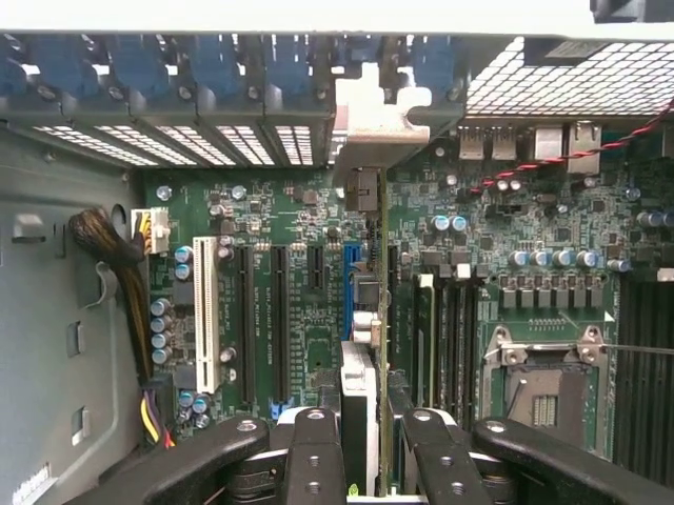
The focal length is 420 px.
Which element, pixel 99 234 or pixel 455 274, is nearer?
pixel 99 234

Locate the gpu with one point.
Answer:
(360, 348)

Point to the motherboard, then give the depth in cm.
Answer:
[285,210], 23.5 cm

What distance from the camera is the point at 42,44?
10.7 cm

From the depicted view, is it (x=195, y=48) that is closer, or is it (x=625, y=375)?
(x=195, y=48)

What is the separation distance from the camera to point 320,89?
0.125 meters

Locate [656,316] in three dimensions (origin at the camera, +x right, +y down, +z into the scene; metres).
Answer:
(0.191, 0.035, 0.244)

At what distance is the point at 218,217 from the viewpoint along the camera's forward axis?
0.230 metres

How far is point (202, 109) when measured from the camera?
12.5 centimetres

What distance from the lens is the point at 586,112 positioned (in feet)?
0.648

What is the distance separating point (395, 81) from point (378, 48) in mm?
11

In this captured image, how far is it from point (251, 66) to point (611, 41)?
9.1 cm

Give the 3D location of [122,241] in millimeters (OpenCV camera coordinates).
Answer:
(-89, -7, 172)

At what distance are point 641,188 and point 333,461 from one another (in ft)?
0.830

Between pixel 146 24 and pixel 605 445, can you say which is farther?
pixel 605 445

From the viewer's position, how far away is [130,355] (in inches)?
8.86

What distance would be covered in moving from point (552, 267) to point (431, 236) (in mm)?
75

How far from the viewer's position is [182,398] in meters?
0.231

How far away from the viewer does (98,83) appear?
12.0 centimetres
